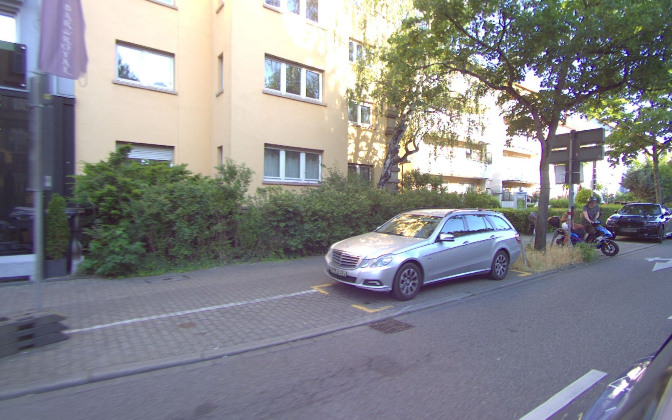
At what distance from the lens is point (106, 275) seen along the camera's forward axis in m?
7.33

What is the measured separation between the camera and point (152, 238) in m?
8.22

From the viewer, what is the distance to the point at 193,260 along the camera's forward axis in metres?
8.59

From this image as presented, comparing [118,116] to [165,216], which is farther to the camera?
[118,116]

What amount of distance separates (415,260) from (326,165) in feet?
26.3

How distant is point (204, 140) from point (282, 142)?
114 inches

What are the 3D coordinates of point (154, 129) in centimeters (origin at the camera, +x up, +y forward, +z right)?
(260, 1194, -609)

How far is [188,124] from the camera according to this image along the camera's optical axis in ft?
41.3

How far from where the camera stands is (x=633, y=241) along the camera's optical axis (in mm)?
14983

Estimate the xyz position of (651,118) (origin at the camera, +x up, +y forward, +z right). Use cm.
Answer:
(442, 1812, 1578)

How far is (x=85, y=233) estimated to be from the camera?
25.8ft

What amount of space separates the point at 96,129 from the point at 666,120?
2770 cm

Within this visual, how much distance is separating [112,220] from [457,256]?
7677 millimetres

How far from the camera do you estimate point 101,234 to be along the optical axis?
718cm

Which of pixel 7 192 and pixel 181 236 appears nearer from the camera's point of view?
pixel 181 236

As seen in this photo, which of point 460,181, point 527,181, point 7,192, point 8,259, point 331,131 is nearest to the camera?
point 8,259

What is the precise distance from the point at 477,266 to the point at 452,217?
1.15 metres

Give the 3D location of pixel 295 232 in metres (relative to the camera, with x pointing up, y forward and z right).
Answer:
(-0.61, 9.91, -1.12)

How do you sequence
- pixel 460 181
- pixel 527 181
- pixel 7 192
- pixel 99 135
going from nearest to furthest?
pixel 7 192 → pixel 99 135 → pixel 460 181 → pixel 527 181

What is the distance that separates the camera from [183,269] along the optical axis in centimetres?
811

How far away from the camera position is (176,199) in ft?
27.9

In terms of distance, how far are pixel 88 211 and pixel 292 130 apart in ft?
22.3

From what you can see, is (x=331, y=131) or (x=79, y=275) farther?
(x=331, y=131)
